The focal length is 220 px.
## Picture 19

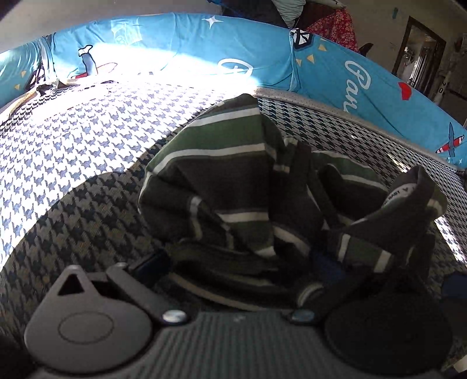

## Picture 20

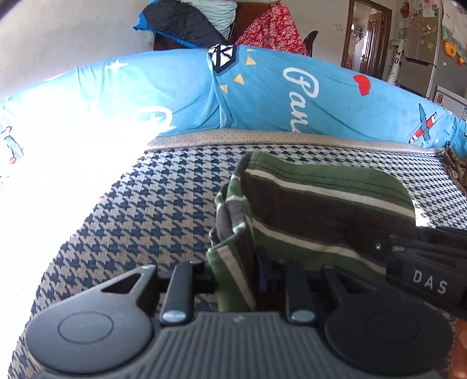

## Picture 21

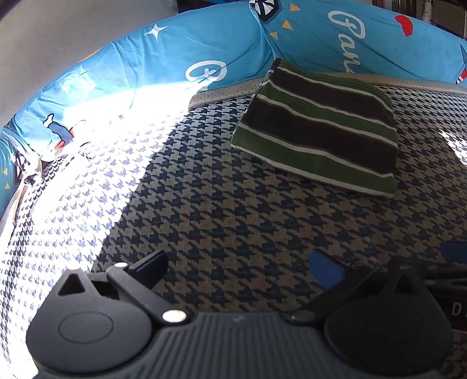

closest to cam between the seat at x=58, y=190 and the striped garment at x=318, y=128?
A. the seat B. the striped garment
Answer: B
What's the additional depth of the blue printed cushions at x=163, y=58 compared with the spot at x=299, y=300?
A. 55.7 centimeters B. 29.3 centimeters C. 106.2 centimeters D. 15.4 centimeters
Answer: D
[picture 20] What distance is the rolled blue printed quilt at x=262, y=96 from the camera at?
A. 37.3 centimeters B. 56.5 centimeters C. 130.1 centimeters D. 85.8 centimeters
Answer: A
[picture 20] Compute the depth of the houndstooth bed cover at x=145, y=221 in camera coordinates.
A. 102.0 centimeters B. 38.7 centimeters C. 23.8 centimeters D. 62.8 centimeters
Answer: C
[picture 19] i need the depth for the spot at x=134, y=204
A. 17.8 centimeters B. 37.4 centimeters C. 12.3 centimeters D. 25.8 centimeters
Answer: A
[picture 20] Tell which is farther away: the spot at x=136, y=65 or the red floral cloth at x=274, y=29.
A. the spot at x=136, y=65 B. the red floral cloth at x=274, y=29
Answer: B
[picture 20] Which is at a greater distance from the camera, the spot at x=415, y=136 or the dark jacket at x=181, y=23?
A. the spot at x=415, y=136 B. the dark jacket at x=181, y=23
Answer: B
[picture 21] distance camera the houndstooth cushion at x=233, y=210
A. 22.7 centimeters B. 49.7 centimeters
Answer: A
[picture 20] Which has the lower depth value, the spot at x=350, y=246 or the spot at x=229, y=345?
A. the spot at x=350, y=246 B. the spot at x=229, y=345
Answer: B
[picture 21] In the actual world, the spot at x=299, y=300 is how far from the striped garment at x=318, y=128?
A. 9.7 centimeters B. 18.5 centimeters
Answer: B
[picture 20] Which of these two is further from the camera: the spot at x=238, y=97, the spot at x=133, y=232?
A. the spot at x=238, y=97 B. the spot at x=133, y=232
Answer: A
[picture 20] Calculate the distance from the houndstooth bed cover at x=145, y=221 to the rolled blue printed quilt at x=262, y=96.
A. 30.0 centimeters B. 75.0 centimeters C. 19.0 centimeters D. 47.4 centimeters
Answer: A
